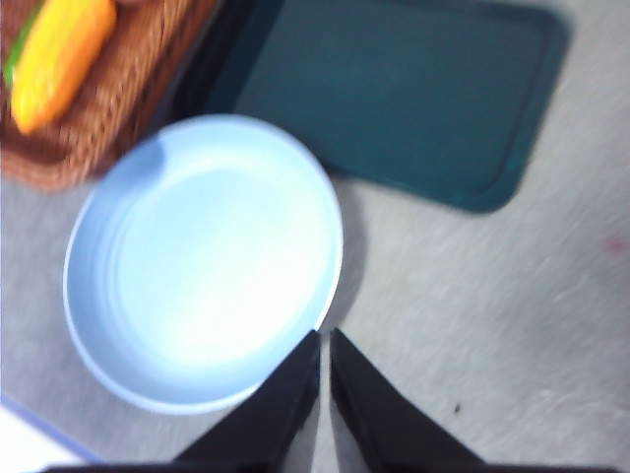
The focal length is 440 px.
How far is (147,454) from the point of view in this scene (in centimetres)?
29.2

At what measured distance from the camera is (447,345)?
269 millimetres

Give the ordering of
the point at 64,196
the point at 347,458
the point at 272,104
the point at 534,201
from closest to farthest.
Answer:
the point at 347,458 < the point at 534,201 < the point at 272,104 < the point at 64,196

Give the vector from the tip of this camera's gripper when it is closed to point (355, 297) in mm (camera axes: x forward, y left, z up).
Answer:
(167, -21, -11)

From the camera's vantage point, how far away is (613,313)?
0.834 feet

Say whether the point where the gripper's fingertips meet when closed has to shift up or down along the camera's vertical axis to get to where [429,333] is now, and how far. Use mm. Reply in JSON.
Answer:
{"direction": "down", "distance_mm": 31}

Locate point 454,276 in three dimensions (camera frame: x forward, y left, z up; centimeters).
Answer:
(28.0, -8.3, -2.6)

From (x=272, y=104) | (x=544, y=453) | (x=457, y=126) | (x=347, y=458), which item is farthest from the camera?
(x=272, y=104)

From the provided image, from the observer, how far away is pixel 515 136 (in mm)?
293

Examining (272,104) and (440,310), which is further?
(272,104)

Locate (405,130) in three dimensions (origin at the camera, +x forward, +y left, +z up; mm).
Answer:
(315, -58, 74)

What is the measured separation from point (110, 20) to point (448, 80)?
29.3 cm

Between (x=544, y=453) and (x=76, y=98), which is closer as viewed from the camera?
(x=544, y=453)

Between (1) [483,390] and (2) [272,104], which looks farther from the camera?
(2) [272,104]

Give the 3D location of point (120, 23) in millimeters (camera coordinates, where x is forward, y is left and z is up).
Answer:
(406, 184, 193)

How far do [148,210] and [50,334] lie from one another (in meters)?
0.12

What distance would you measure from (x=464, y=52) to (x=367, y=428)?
314mm

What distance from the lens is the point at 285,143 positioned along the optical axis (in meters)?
0.31

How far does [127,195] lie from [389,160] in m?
0.20

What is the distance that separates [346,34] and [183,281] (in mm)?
228

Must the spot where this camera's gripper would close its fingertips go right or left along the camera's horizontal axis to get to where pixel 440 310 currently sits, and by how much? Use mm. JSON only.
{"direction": "right", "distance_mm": 72}

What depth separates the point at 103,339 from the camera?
1.011 feet

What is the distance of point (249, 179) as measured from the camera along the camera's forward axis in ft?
1.10

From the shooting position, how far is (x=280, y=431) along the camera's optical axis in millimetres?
72

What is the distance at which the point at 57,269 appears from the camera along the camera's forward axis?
0.35 m

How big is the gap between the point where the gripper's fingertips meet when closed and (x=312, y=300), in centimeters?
17.2

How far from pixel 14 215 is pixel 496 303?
389 mm
